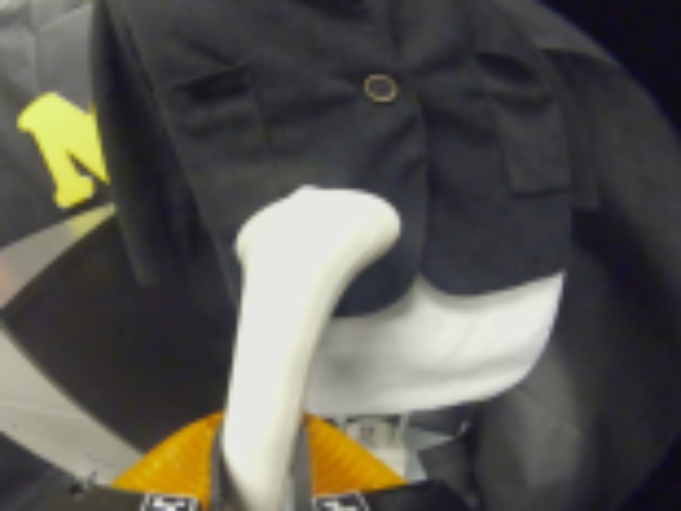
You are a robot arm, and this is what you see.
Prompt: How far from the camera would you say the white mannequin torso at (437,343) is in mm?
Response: 290 mm

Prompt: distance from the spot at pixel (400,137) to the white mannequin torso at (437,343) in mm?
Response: 217 mm

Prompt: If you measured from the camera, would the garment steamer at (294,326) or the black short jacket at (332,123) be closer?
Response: The garment steamer

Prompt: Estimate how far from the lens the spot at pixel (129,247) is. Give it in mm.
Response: 291 mm

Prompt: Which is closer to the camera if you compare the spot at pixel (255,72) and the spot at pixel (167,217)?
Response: The spot at pixel (255,72)

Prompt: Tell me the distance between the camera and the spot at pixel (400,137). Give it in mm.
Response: 216 mm

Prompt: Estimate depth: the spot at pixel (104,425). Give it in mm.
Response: 207 mm

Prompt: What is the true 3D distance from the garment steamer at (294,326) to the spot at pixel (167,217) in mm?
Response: 256 mm

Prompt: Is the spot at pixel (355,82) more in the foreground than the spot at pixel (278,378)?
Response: No

